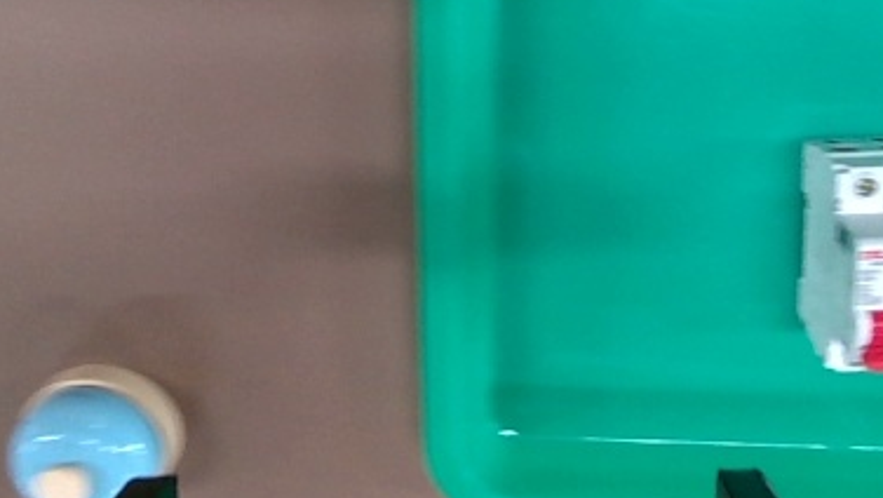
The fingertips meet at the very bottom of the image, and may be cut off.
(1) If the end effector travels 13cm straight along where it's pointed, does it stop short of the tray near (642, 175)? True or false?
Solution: true
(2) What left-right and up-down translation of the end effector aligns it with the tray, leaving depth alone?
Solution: Shift 6.4cm right and 3.1cm up.
